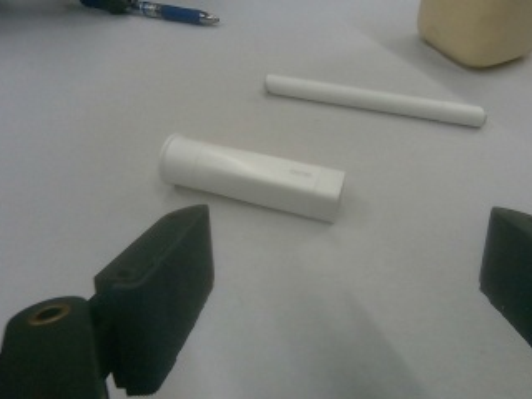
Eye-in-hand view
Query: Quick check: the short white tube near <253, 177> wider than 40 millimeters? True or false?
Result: false
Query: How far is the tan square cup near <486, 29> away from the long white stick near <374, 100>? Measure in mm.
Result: 99 millimeters
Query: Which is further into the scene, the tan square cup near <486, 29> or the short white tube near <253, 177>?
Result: the tan square cup
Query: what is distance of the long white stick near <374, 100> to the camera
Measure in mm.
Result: 240 millimeters
